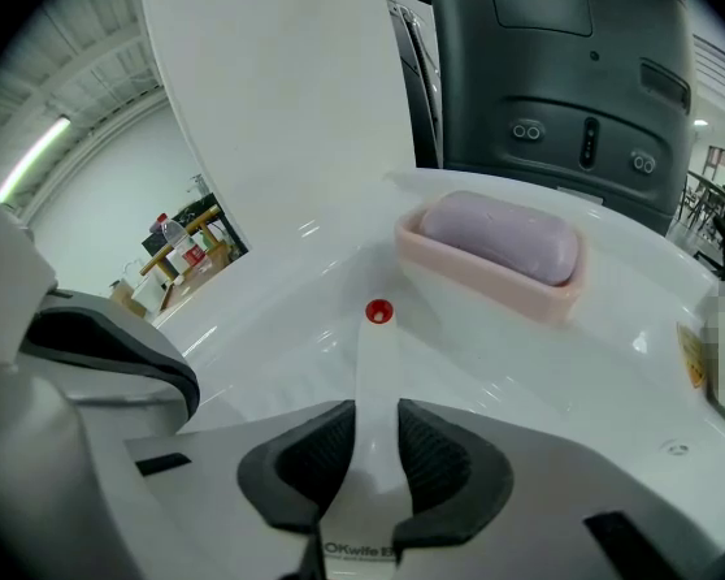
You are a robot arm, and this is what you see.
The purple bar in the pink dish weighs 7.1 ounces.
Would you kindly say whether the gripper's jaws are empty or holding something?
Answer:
The jaws are holding something.
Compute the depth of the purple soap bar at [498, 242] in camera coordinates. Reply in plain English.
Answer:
9.0 centimeters or so.
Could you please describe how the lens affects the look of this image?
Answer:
Wide-angle distortion with dark corners
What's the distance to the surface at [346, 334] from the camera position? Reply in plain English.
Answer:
Maybe 15.3 centimeters.
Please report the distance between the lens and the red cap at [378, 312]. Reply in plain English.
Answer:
Somewhere near 14.5 centimeters.
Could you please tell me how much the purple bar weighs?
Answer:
The purple bar weighs 7.1 ounces.
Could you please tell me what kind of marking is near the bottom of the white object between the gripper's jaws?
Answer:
Dark printed lettering
